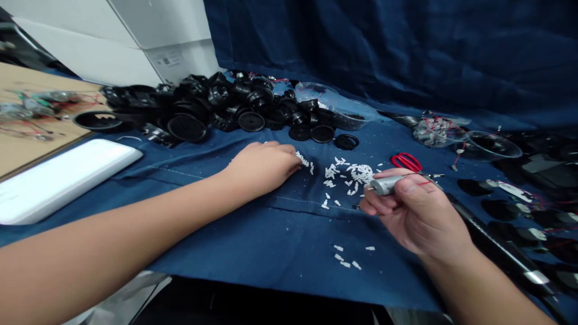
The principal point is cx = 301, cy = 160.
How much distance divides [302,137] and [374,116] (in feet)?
1.109

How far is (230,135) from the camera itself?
32.5cm

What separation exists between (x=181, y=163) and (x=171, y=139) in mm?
60

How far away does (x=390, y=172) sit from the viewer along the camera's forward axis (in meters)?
0.170

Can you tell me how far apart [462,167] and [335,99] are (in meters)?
0.509

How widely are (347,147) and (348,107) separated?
0.293 m

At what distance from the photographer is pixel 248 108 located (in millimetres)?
306

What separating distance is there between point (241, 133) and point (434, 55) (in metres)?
0.498

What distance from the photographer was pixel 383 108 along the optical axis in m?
0.497

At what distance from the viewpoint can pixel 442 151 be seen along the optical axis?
1.506 feet

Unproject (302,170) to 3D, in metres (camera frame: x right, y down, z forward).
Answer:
(0.003, 0.027, 0.295)

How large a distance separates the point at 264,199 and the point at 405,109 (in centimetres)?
58.7

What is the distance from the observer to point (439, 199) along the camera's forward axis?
0.158 metres

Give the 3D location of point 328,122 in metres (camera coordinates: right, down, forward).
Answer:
(0.078, -0.146, 0.401)

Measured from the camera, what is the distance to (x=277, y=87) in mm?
515

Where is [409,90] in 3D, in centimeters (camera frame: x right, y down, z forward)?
(31.4, -27.3, 41.2)

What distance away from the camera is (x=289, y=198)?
0.249 metres

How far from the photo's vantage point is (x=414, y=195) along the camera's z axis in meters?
0.134
